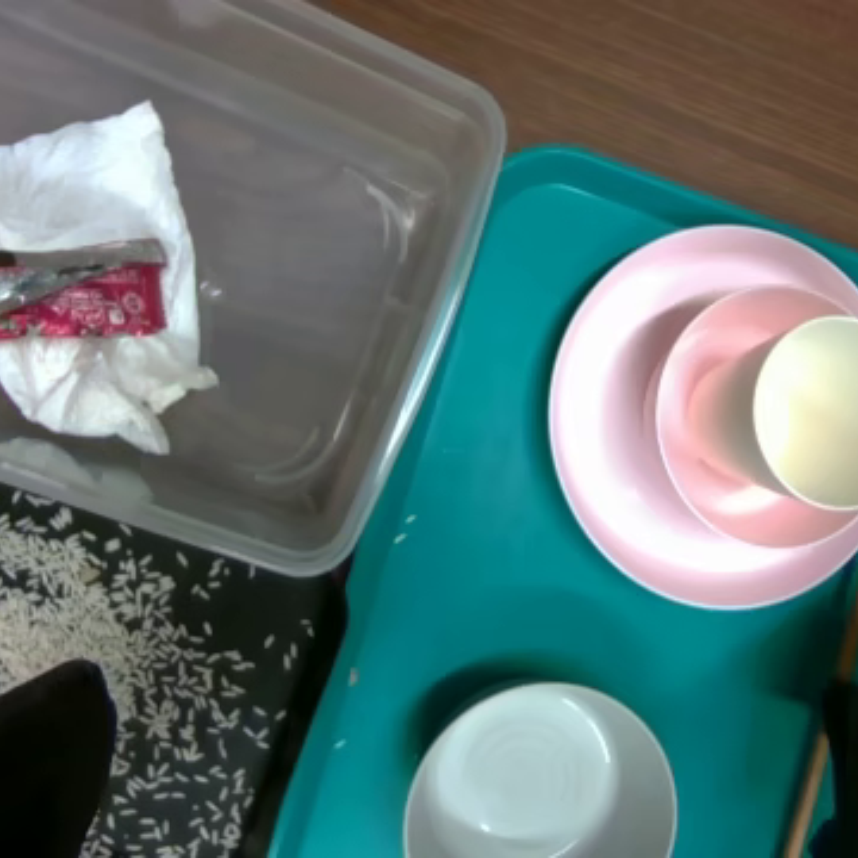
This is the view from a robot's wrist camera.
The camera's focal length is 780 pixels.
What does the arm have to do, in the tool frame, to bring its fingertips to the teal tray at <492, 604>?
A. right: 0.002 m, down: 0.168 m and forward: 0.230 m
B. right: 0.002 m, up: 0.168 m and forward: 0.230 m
A.
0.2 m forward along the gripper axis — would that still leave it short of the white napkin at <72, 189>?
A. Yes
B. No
A.
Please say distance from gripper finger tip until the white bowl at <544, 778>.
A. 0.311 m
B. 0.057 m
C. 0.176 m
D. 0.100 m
A.
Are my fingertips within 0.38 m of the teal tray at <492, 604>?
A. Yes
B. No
A.
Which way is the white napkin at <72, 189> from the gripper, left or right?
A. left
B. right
A.
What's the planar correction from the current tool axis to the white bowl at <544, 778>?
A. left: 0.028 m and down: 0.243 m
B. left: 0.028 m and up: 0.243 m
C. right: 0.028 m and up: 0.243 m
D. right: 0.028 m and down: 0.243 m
D.
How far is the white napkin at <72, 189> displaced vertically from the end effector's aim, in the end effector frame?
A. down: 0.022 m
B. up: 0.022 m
B.
